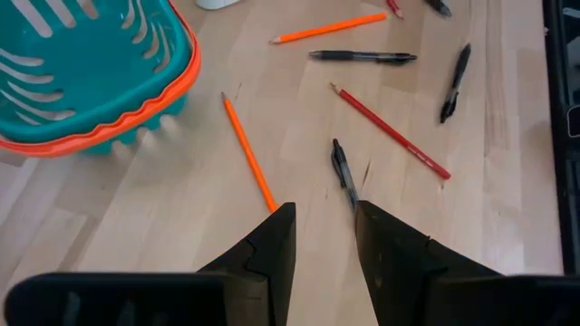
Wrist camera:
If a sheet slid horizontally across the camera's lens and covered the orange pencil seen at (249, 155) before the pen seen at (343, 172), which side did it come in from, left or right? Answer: left
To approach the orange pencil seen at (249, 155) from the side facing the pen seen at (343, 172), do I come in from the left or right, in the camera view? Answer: right
